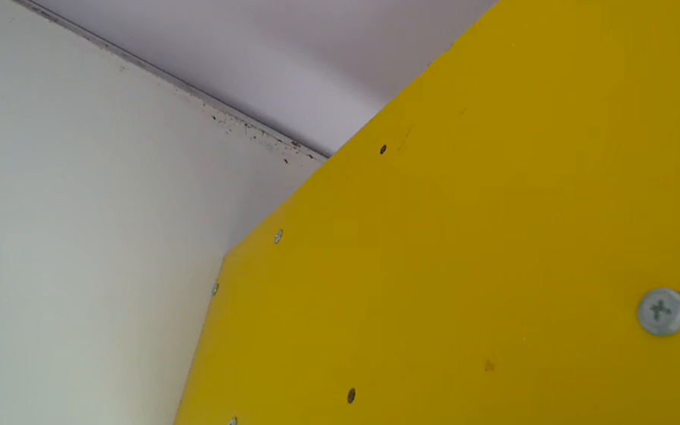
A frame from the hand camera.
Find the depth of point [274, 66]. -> Looks like 54.0 centimeters.
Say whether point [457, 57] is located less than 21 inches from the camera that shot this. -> yep
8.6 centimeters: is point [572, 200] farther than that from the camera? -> yep
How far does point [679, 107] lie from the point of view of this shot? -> 13.6 centimeters from the camera.
